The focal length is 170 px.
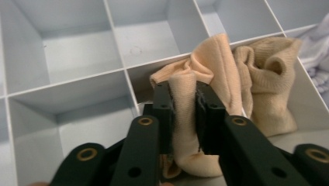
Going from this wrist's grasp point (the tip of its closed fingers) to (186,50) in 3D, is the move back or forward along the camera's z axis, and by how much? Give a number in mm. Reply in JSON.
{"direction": "forward", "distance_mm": 42}

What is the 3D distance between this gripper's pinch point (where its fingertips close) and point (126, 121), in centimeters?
5.6

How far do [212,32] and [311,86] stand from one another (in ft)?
0.342

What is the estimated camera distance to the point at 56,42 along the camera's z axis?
0.505 feet

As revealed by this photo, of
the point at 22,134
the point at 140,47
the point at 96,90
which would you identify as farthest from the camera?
the point at 140,47

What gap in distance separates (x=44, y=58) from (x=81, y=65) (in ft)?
0.102

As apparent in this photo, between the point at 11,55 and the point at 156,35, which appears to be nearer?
the point at 11,55

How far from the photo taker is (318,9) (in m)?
0.152

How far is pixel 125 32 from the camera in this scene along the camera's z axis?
0.551 ft

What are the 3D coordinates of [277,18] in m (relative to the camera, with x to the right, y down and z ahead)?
(0.126, -0.084, 0.186)

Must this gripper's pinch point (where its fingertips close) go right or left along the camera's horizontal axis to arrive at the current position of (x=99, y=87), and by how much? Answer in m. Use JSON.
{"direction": "left", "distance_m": 0.053}

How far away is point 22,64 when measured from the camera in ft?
0.347

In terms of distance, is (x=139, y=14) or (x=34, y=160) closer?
(x=34, y=160)

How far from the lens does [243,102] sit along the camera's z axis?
12.0 cm

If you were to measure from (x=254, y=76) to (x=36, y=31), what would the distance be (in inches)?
7.12

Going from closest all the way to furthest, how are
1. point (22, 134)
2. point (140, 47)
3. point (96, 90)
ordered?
point (22, 134)
point (96, 90)
point (140, 47)

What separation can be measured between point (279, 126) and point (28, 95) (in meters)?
0.167

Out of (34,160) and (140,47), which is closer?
(34,160)

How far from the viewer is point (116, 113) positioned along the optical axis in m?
0.143

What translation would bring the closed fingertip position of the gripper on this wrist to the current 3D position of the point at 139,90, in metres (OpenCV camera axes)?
(-0.031, -0.004, 0.031)

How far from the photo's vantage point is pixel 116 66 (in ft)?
0.512

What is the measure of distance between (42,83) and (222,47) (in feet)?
0.432

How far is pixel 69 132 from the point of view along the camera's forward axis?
0.133 meters

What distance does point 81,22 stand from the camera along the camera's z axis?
157 millimetres

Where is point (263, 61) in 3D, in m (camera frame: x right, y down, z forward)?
(0.069, -0.022, 0.116)

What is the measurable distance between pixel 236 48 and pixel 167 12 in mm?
88

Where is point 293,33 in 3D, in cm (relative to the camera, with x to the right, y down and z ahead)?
(10.4, -4.8, 13.5)
